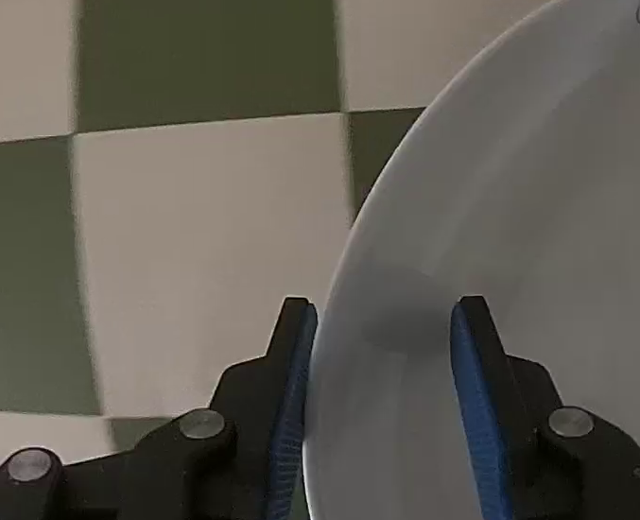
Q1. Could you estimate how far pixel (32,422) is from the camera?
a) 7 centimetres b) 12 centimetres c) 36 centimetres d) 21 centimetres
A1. d)

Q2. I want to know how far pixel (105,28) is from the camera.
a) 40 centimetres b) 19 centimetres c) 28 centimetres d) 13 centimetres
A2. b)

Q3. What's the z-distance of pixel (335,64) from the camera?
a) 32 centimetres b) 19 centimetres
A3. b)

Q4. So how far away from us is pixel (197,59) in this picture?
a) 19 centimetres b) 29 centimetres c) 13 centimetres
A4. a)

